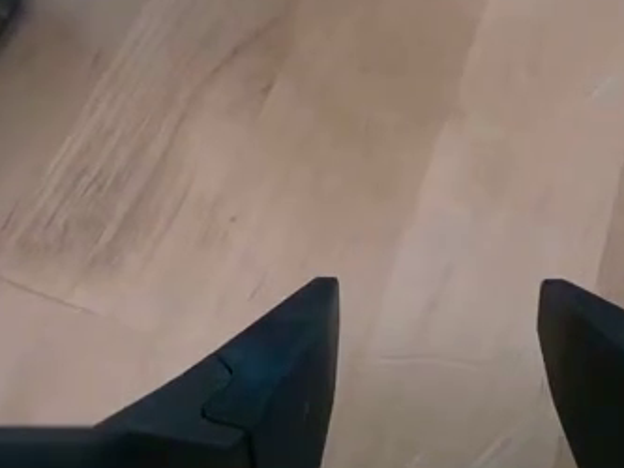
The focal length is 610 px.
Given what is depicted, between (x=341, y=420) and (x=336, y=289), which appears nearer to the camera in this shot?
(x=336, y=289)

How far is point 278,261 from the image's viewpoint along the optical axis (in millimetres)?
149

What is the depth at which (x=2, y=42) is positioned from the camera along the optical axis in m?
0.183

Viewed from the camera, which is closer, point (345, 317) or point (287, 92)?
point (345, 317)

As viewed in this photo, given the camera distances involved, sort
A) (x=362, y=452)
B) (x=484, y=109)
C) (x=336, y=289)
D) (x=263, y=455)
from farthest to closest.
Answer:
(x=484, y=109) > (x=362, y=452) > (x=336, y=289) > (x=263, y=455)

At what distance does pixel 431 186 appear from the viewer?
0.494 ft

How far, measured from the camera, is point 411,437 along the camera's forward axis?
0.132 metres

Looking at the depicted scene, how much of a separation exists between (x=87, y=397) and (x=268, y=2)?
0.115m

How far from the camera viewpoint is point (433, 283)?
0.466 feet

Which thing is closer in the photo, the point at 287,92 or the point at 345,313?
the point at 345,313

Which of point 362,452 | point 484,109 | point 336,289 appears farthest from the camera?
point 484,109

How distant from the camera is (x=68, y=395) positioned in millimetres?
146

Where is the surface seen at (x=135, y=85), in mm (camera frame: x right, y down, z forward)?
(-48, -41, 172)

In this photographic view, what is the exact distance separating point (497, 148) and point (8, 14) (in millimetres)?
145

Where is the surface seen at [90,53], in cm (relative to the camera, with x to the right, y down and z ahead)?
(-6.2, -5.1, 17.8)

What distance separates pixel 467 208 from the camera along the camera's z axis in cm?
14.7

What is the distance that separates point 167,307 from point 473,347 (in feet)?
0.237

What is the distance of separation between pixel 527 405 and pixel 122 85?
0.438 feet

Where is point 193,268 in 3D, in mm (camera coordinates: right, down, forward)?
(-28, 8, 152)

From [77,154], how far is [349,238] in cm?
7.6

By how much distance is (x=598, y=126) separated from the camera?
0.150 metres

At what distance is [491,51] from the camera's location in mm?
161

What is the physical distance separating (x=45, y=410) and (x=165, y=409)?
0.094 meters
